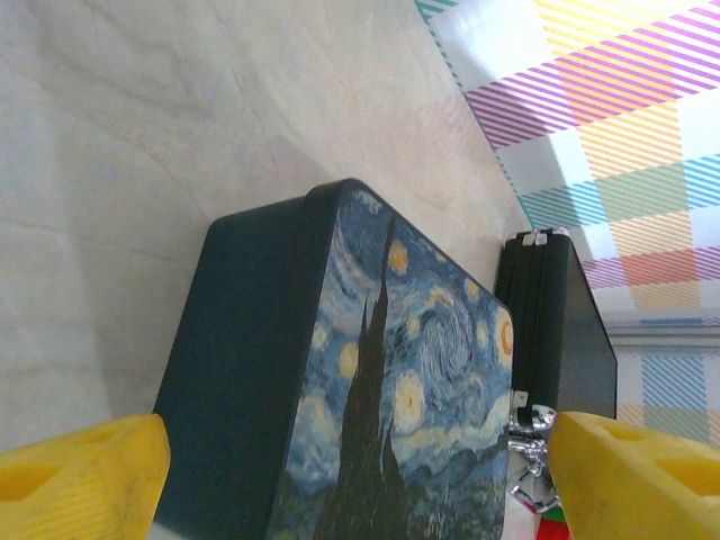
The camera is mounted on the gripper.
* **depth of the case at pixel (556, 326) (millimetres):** 387
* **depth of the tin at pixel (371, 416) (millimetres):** 149
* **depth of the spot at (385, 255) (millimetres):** 162
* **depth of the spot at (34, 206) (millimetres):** 142
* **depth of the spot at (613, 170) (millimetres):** 505
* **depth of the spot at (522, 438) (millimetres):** 378
